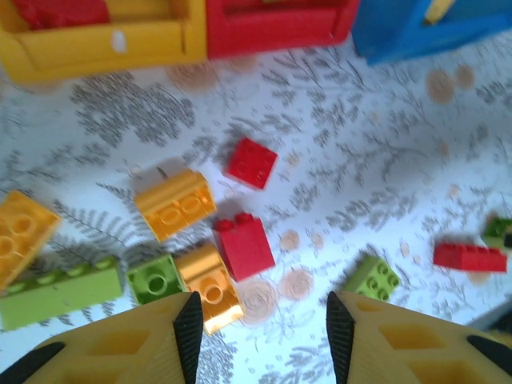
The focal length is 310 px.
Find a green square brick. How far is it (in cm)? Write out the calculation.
Pixel: (155, 279)
Endpoints: (132, 289), (178, 272)
Size in the image = √((178 − 132)² + (289 − 272)²) = 49 px
True size ≈ 3.2 cm
Distance = focal length × true size ÷ size in the image = 310 × 3.2 ÷ 49 = 20.2 cm
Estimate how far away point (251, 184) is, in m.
0.239
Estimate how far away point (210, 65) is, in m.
0.250
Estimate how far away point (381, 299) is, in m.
0.269
